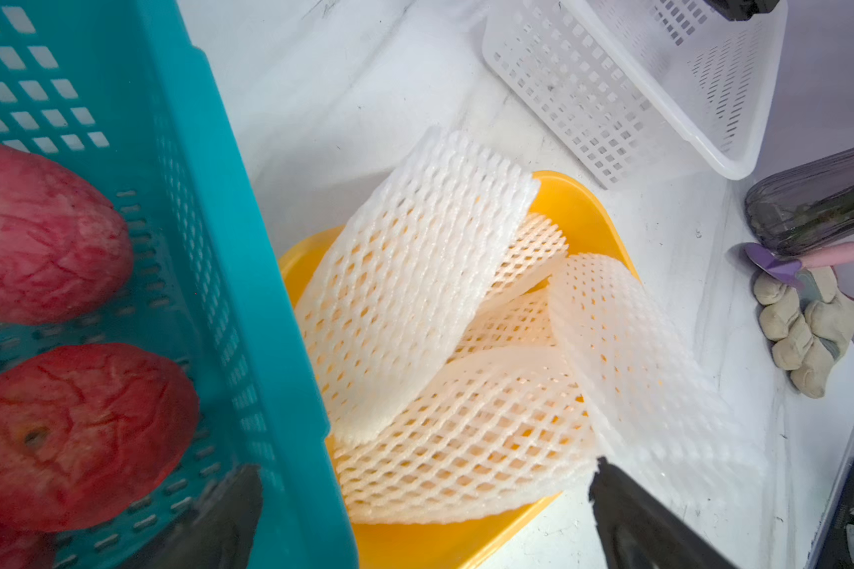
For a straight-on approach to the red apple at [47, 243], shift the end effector six inches to the left and two inches up.
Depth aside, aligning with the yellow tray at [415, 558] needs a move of zero inches to the left and three inches down.
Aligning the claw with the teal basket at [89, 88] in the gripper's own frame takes six inches to the left and four inches up.
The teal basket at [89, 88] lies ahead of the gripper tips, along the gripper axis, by five inches.
